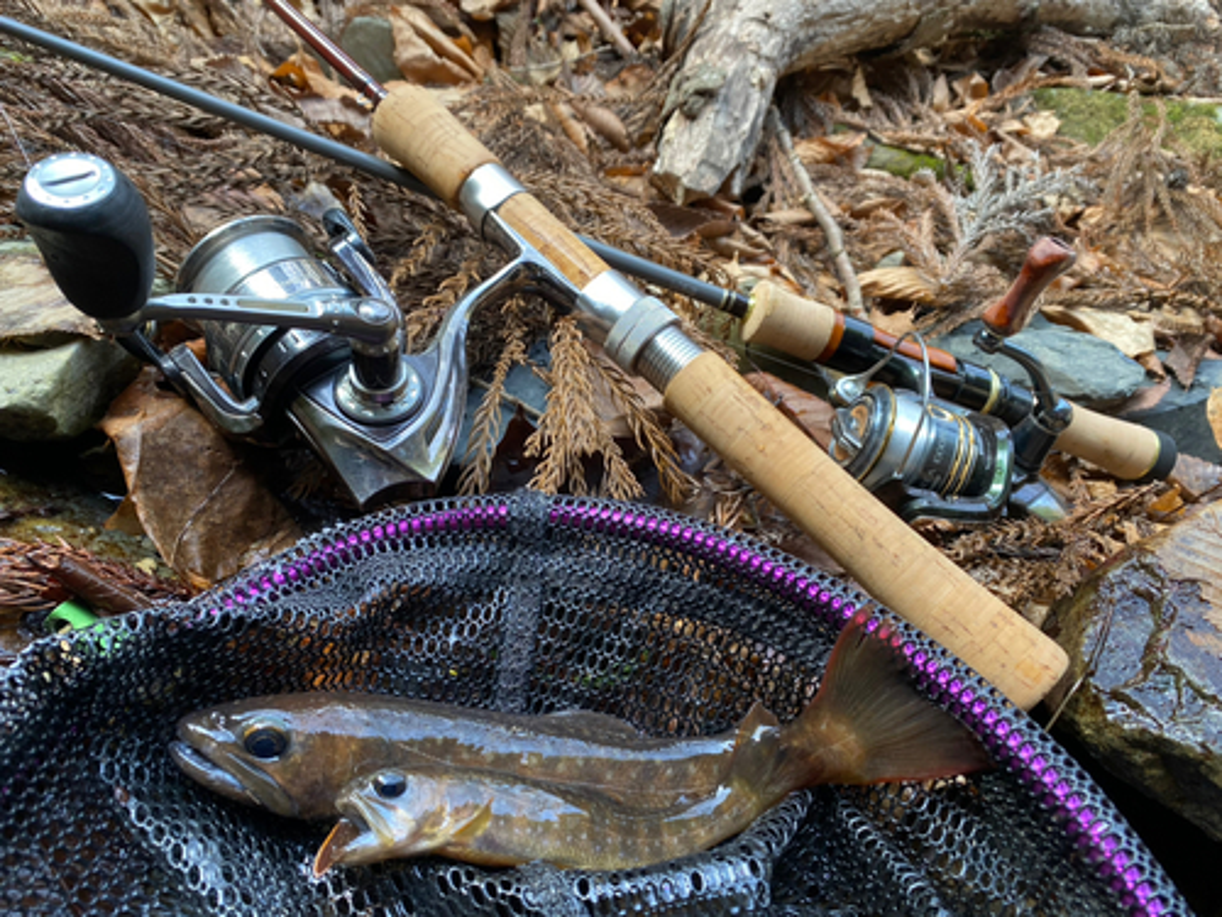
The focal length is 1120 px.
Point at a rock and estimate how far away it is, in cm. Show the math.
Location: (1061, 363)
Edge pixels: (932, 341), (1145, 380)
Apparent size = sqrt((1145 - 932)^2 + (380 - 341)^2) = 217 px
Actual size: about 9.5 cm
Distance from the camera = focal length * actual size / apparent size = 1120 * 9.5 / 217 = 49.0 cm
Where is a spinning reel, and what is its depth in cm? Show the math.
Location: (262, 328)
Edge pixels: (18, 196), (458, 431)
Apparent size = sqrt((458 - 18)^2 + (431 - 196)^2) = 499 px
Actual size: about 14.3 cm
Distance from the camera = focal length * actual size / apparent size = 1120 * 14.3 / 499 = 32.1 cm
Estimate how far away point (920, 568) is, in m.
0.306
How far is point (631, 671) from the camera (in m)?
0.299
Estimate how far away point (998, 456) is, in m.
0.378
